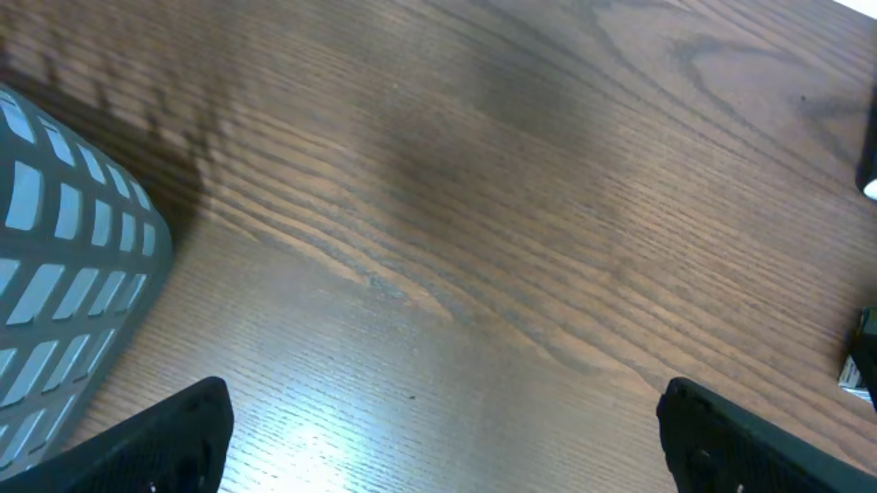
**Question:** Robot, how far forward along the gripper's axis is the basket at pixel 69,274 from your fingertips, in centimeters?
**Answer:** 8.3 centimetres

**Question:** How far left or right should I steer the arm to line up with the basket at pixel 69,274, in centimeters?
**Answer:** left by 15.0 centimetres

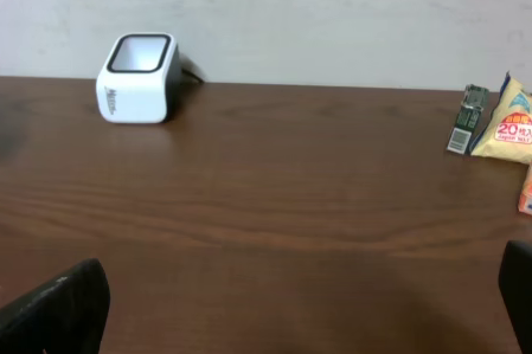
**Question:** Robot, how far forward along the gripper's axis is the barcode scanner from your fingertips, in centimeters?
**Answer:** 38.1 centimetres

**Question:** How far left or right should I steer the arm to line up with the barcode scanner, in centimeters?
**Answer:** left by 19.1 centimetres

